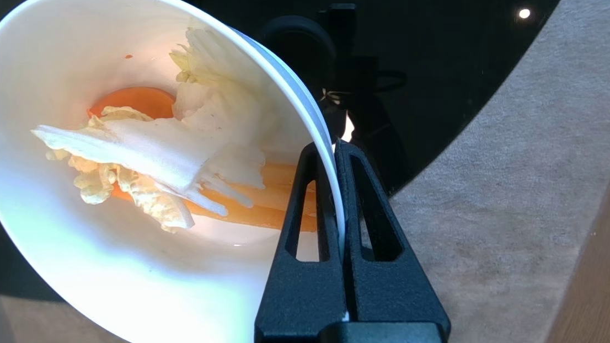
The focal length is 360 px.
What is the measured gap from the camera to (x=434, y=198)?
30.44 inches

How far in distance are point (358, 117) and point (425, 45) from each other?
0.233 feet

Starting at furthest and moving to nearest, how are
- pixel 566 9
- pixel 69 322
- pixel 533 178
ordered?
pixel 69 322
pixel 533 178
pixel 566 9

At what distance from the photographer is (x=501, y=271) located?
0.833 m

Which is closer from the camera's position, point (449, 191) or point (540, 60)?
point (540, 60)

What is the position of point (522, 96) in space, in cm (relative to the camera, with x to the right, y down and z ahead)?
(41.7, -14.5, 67.0)

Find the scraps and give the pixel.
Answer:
(169, 173)

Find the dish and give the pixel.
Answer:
(59, 250)

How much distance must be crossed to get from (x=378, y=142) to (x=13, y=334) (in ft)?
4.370

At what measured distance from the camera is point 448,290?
0.871 metres

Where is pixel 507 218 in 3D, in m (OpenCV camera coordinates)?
(0.446, 0.104, 0.777)

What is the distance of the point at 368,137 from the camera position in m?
0.284

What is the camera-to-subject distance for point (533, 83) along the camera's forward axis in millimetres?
659

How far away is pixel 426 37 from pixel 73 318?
3.926ft

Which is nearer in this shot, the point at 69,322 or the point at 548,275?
the point at 548,275

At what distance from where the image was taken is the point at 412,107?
0.893 feet

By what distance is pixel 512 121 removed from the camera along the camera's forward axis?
2.270 ft

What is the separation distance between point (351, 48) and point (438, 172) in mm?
559

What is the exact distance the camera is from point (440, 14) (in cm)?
24.5
